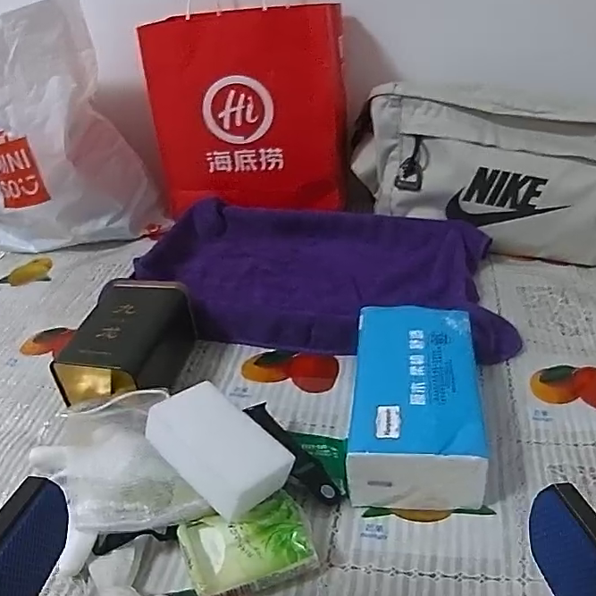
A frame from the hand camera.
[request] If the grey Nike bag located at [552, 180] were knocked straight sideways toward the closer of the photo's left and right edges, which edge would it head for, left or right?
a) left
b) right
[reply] b)
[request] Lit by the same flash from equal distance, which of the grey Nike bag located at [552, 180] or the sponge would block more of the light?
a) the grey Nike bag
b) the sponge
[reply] a)
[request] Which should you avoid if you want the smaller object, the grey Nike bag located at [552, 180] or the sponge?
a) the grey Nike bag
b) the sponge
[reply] a)
